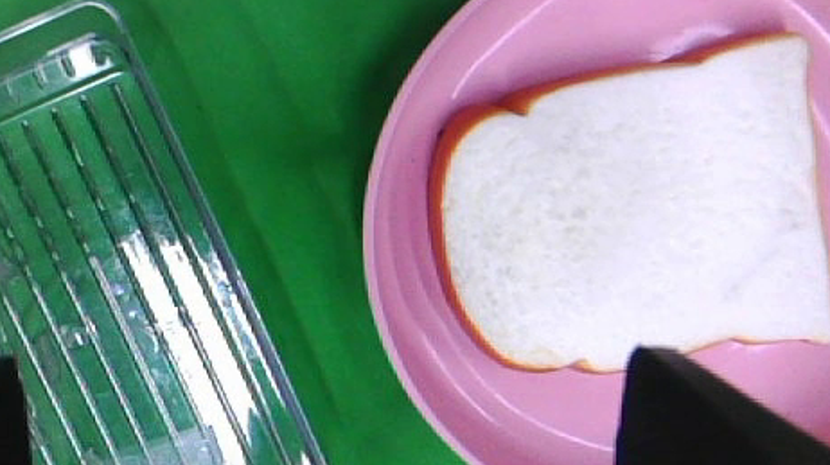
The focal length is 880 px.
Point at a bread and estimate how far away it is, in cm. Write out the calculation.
Pixel: (618, 210)
Opposite edges: (434, 237), (817, 186)
Size in pixels = sqrt((817 - 434)^2 + (237 - 186)^2) = 386 px
True size: about 13.4 cm
Distance from the camera = focal length * true size / size in pixels = 880 * 13.4 / 386 = 30.5 cm
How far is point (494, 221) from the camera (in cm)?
30.1
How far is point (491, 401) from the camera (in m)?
0.317
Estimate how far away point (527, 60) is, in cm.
31.1
